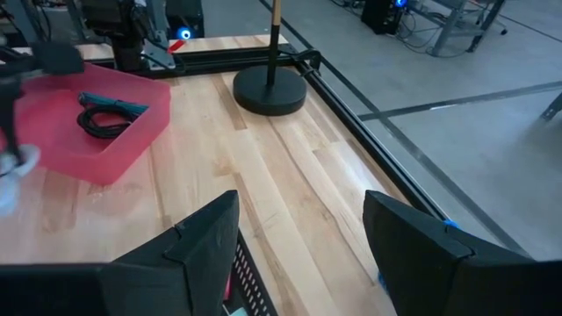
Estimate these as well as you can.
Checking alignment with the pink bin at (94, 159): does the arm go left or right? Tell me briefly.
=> My answer: left.
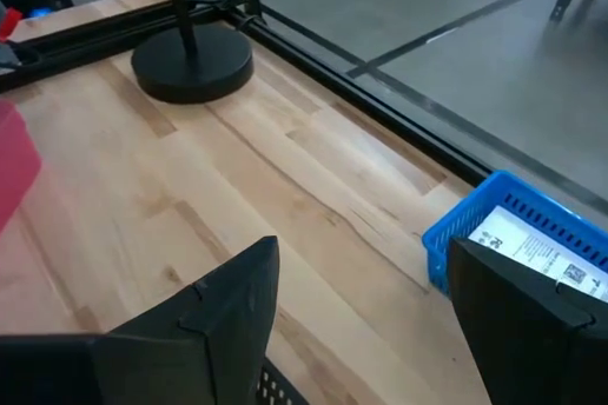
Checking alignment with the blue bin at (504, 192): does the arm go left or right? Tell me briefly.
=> My answer: right.
